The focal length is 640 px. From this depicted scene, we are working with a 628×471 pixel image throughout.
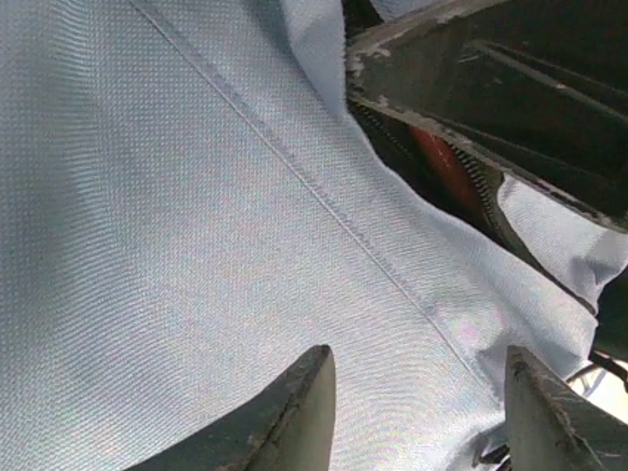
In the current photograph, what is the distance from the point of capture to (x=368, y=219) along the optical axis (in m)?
0.204

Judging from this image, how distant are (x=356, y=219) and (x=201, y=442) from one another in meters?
0.118

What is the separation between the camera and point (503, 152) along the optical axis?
0.487ft

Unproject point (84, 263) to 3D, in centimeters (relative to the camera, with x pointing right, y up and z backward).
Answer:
(-4.8, -0.6, -14.5)

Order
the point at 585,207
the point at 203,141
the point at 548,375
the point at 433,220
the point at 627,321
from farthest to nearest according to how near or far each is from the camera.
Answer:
the point at 627,321 > the point at 433,220 > the point at 203,141 > the point at 585,207 > the point at 548,375

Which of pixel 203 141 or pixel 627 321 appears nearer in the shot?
pixel 203 141

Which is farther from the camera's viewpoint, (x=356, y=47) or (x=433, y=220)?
(x=433, y=220)

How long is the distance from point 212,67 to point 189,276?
0.051 m

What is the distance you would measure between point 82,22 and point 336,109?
0.229 ft

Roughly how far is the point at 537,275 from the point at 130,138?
0.525 ft

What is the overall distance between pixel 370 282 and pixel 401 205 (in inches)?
1.08

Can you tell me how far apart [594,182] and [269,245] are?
0.089m

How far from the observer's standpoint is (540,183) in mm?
145

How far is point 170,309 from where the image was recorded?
0.163m

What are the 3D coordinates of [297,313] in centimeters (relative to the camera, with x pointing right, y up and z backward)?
(-0.4, -2.4, -19.4)

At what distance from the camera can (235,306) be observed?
7.02 inches

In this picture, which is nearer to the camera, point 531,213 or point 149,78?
point 149,78

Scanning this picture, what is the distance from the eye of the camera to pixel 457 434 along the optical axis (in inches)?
10.19

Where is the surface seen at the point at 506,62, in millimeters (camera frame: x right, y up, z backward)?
(43, 39, -140)

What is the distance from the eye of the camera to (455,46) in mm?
142

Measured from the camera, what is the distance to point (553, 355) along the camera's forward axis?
0.262 metres

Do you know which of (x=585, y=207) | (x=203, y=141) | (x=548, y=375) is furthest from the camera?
(x=203, y=141)

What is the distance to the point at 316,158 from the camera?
0.616 feet
